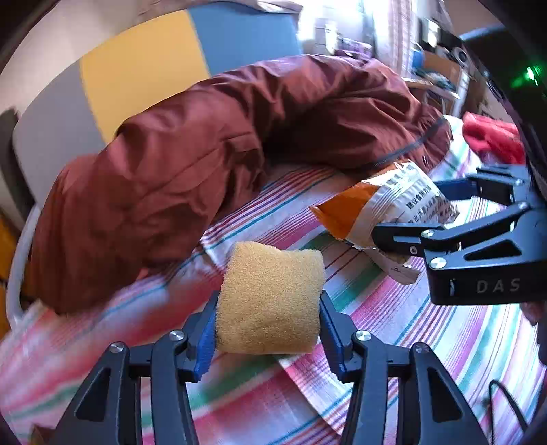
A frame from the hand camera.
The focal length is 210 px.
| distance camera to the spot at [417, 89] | 835 millimetres |
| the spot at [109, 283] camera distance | 118 millimetres |
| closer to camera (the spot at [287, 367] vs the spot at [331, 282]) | the spot at [287, 367] |
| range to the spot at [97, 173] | 81 millimetres |
